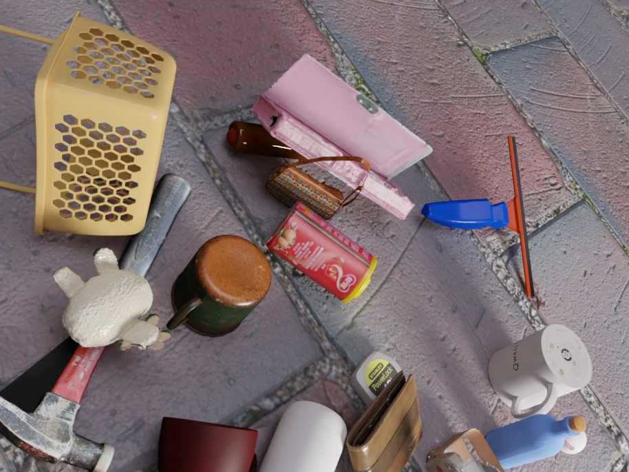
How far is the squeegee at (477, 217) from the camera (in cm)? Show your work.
Endpoints: (508, 137), (532, 297)
Actual size ~ 23.9 cm
Apparent size = sqrt((532 - 508)**2 + (297 - 137)**2) = 162 px
Focal length ~ 630 px
Distance = focal length * actual size / apparent size = 630 * 23.9 / 162 = 92.9 cm
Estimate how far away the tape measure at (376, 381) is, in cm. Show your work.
Endpoints: (393, 358), (359, 396)
Actual size ~ 6.0 cm
Apparent size = sqrt((393 - 359)**2 + (396 - 358)**2) = 51 px
Distance = focal length * actual size / apparent size = 630 * 6.0 / 51 = 74.1 cm
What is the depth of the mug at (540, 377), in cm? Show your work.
Endpoints: (496, 395), (587, 349)
Actual size ~ 12.9 cm
Apparent size = sqrt((587 - 496)**2 + (395 - 349)**2) = 102 px
Distance = focal length * actual size / apparent size = 630 * 12.9 / 102 = 79.7 cm
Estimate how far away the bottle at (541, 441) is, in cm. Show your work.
Endpoints: (493, 452), (584, 420)
Actual size ~ 11.3 cm
Apparent size = sqrt((584 - 493)**2 + (452 - 420)**2) = 96 px
Distance = focal length * actual size / apparent size = 630 * 11.3 / 96 = 74.2 cm
